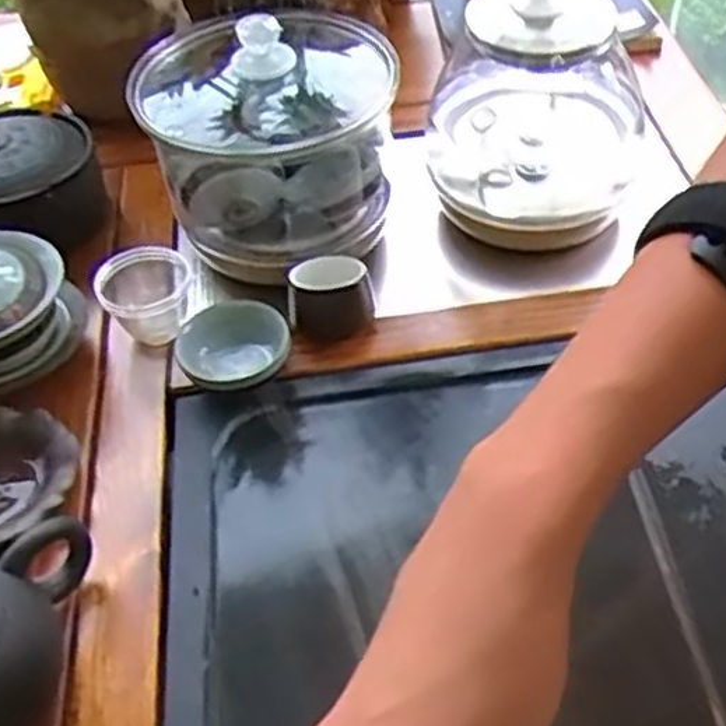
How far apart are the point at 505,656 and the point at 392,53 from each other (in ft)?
1.38

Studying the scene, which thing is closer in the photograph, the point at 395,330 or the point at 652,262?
the point at 652,262

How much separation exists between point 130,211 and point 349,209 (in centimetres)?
19.8

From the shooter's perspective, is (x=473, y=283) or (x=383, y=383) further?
(x=473, y=283)

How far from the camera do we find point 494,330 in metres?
0.57

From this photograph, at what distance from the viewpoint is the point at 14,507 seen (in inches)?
19.45

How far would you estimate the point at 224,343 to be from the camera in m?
0.56

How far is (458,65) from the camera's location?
62.9 centimetres

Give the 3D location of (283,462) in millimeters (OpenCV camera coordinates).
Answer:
(-44, 55, 521)

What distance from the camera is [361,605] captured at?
46.8 centimetres

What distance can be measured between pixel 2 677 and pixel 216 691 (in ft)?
0.30

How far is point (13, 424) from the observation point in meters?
0.53

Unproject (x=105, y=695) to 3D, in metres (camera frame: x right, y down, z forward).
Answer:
(-0.117, 0.152, 0.433)

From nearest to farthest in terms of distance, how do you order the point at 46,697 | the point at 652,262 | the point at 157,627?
the point at 652,262, the point at 46,697, the point at 157,627

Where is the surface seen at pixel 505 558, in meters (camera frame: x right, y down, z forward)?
(0.043, 0.059, 0.276)

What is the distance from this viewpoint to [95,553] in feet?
1.57

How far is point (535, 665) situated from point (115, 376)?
37.4 centimetres

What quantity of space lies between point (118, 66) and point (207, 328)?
285 mm

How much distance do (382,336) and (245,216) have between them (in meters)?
0.11

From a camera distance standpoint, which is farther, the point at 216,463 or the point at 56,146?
the point at 56,146

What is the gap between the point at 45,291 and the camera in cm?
53.9

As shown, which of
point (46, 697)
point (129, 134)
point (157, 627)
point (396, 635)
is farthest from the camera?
point (129, 134)

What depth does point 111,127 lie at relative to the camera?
0.76 metres
